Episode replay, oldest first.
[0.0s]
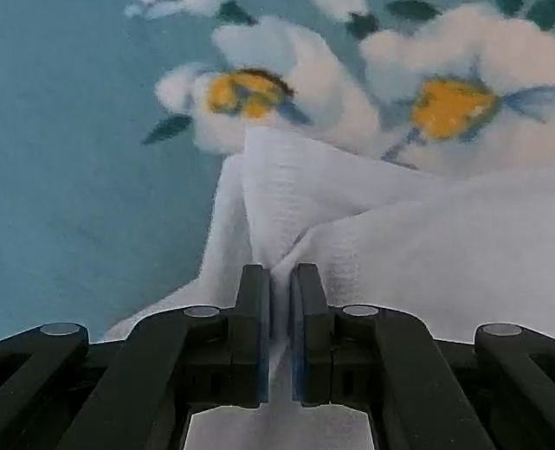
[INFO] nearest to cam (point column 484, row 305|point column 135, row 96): Point column 484, row 305
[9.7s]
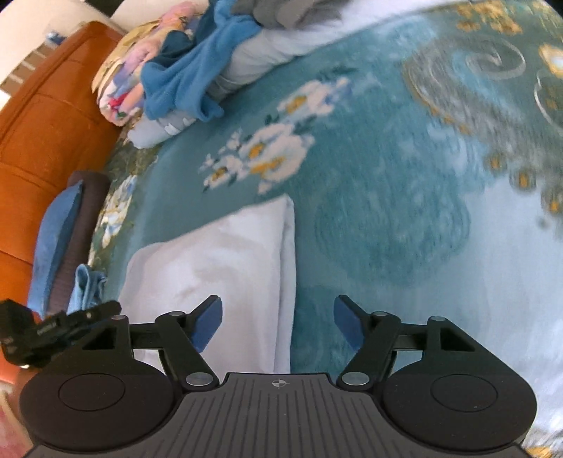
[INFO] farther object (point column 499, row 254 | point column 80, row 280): Point column 80, row 280
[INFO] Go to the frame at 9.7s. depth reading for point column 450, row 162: 154 mm
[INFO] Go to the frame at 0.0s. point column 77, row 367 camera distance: 89 mm
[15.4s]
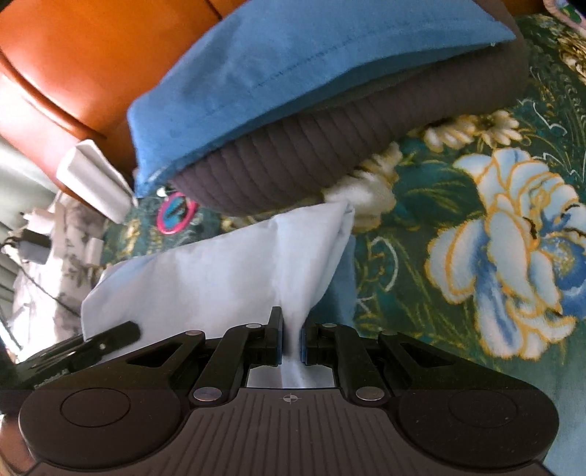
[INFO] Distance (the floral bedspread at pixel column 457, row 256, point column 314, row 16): 243 mm
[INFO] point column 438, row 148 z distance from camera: 238 mm
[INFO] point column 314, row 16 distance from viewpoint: 173 mm
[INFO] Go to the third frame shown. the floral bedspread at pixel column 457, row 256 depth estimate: 204 mm
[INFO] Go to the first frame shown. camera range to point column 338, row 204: 159 mm
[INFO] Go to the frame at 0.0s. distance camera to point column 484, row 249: 147 mm
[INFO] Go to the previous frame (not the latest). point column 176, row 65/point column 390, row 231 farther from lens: Point column 176, row 65
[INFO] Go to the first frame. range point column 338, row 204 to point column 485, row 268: 39 mm
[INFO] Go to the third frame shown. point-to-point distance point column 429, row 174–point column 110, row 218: 488 mm
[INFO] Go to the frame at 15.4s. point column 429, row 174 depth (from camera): 236 mm
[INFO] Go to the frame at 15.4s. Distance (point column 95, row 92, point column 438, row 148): 461 mm
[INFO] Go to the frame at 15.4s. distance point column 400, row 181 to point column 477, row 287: 123 mm
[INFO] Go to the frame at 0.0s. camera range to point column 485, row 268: 146 mm
